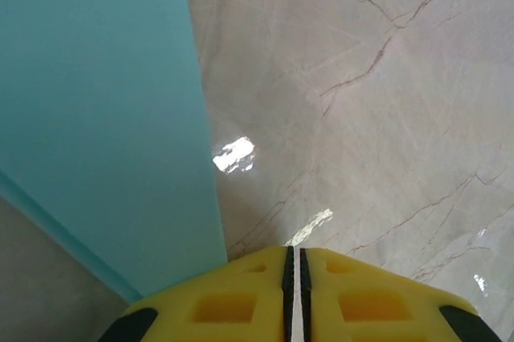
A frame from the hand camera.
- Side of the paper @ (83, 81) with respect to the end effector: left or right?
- Should be left.
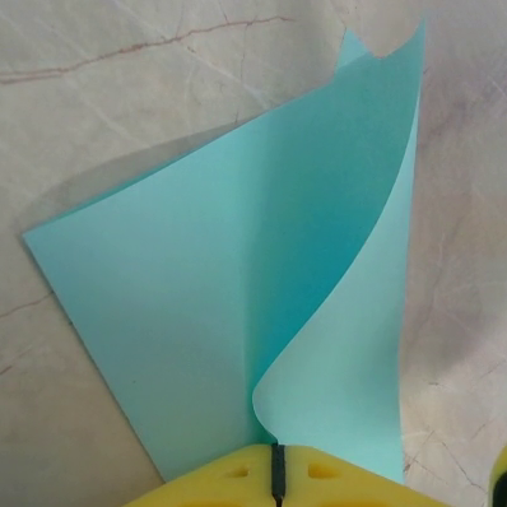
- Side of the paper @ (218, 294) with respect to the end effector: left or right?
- Should be left.
